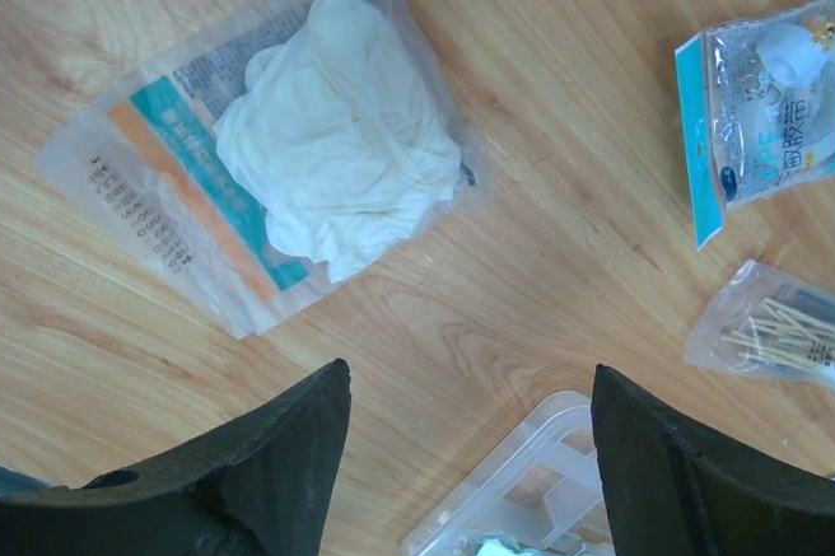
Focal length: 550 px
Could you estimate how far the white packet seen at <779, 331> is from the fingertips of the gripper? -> about 202 mm
